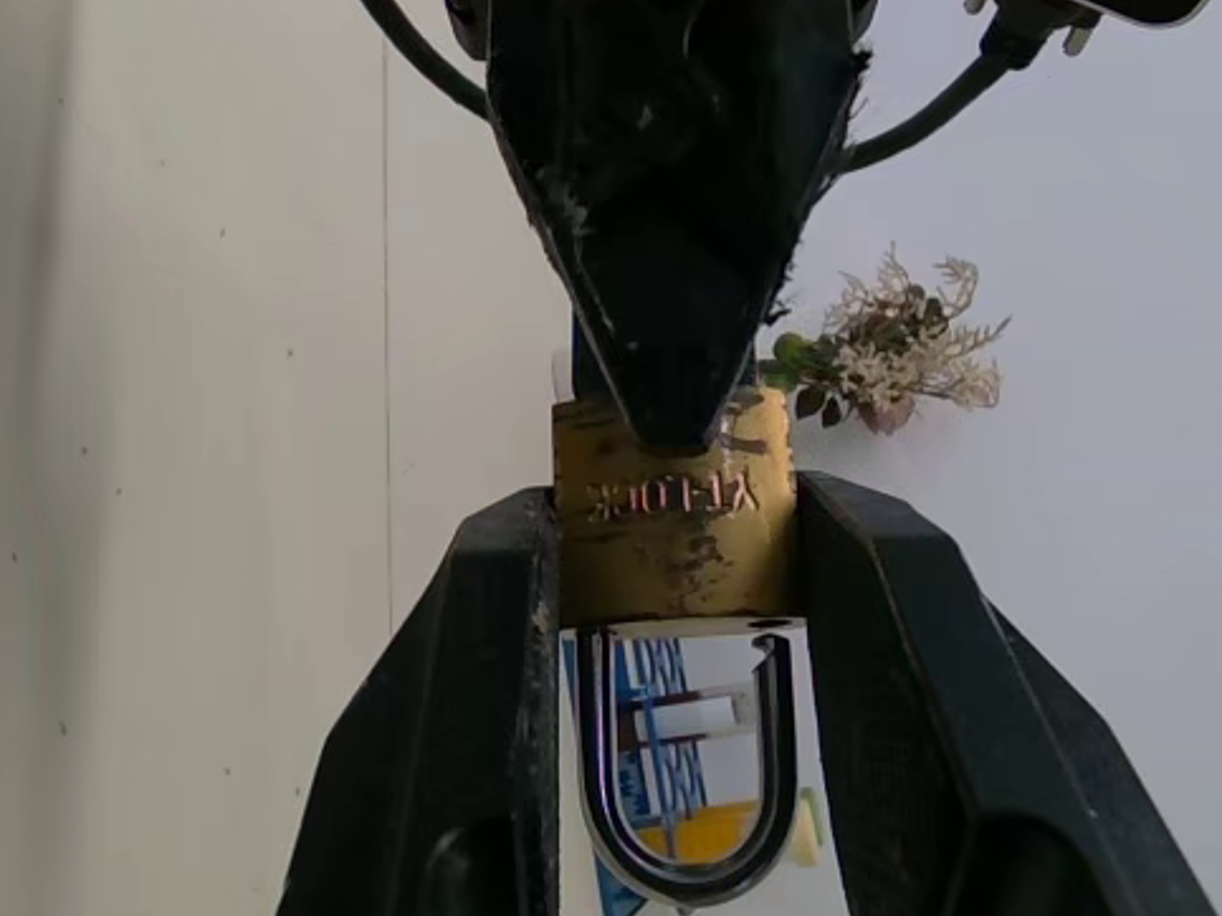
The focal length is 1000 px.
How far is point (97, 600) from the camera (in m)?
0.21
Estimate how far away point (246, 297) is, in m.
0.30
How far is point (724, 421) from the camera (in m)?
0.10
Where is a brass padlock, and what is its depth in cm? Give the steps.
Location: (676, 542)
Edge pixels: (561, 519), (796, 507)
Size in pixels = sqrt((796 - 561)^2 + (519 - 507)^2) = 235 px
Physical size ≈ 2.2 cm
Depth = focal length * physical size / size in pixels = 1000 * 2.2 / 235 = 9.4 cm
